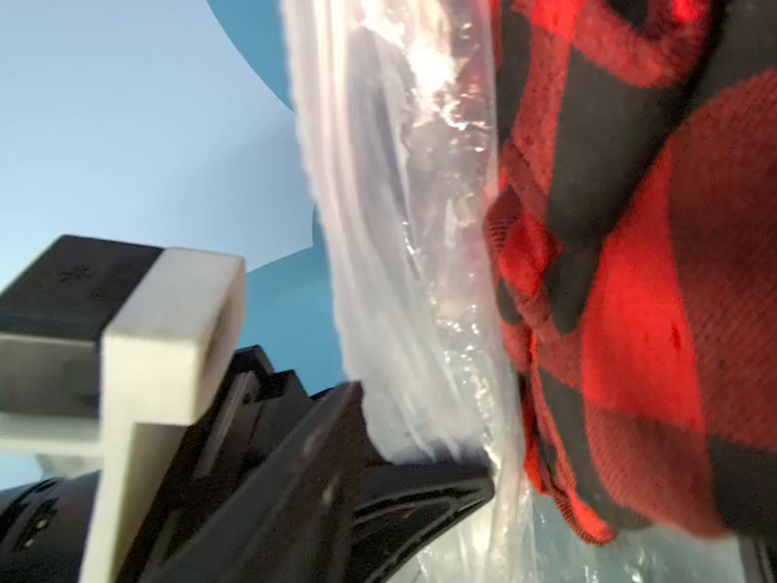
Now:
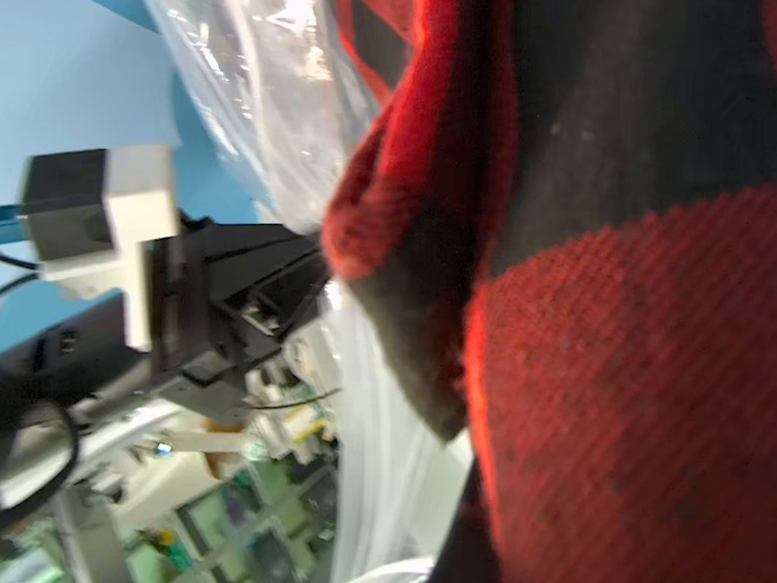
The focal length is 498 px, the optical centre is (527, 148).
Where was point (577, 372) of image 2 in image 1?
moved
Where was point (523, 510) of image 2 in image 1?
moved
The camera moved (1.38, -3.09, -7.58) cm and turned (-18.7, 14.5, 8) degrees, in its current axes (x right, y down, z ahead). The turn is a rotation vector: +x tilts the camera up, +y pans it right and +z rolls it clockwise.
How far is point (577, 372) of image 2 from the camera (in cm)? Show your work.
Same point in image 1: it moved, so can't triangulate
Estimated depth ≈ 5.2 cm
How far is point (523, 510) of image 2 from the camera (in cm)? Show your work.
Same point in image 1: it moved, so can't triangulate
Estimated depth ≈ 5.0 cm
